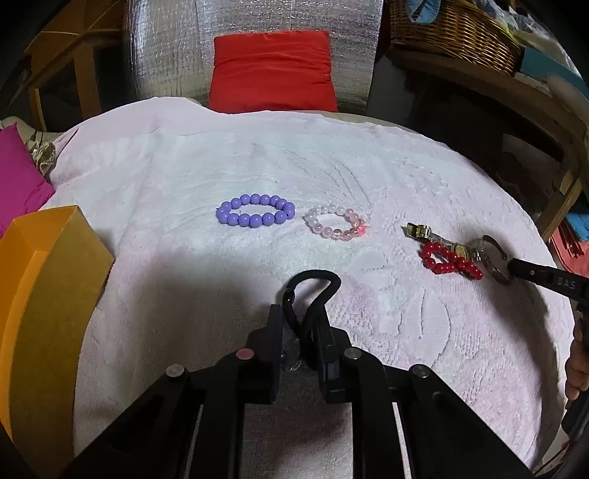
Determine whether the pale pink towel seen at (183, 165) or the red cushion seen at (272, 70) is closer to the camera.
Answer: The pale pink towel.
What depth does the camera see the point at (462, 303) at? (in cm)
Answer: 14.1 centimetres.
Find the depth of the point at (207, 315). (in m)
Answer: 0.126 metres.
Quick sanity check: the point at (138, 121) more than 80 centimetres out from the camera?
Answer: Nope.
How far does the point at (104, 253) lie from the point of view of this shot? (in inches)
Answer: 5.3 inches.
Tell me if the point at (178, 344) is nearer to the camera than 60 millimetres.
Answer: Nope.
